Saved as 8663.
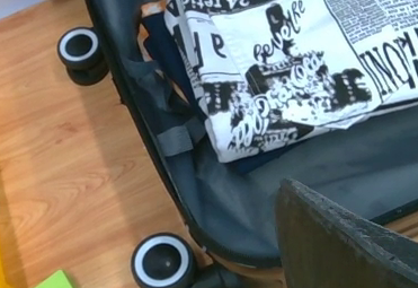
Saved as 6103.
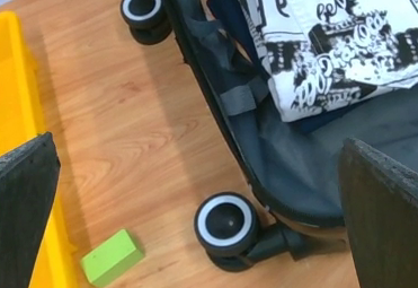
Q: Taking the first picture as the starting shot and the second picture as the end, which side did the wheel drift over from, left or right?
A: left
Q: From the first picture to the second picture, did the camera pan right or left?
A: left
